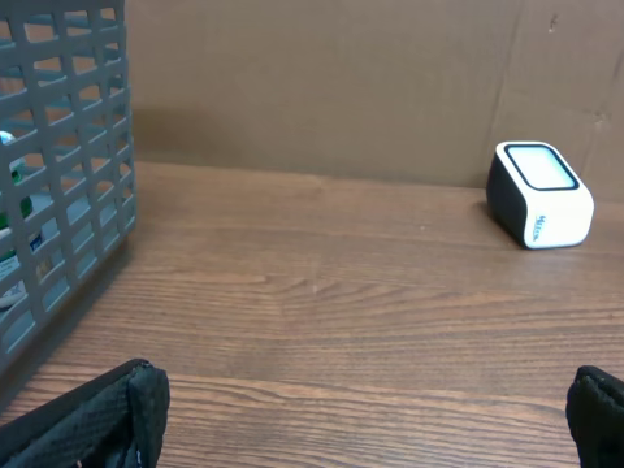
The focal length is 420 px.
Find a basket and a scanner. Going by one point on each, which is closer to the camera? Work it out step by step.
Basket: at (64, 195), depth ≈ 27.5 cm
Scanner: at (540, 195), depth ≈ 46.4 cm
Compare the depths: 27.5 < 46.4
Answer: basket
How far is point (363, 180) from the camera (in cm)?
61.8
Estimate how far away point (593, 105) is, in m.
0.566
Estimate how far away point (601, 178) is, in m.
0.619
